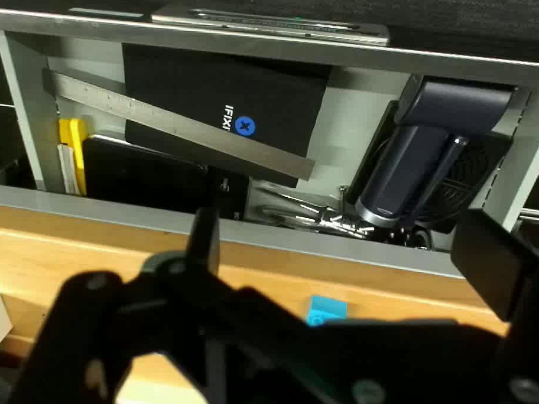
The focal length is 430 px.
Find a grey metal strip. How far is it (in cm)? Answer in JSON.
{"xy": [430, 262], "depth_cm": 41.2}
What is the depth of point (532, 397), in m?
0.067
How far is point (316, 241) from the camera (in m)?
0.429
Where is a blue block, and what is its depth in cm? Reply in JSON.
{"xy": [327, 308], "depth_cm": 38.0}
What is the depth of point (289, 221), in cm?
51.7
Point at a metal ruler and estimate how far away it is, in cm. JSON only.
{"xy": [78, 91], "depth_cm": 48.4}
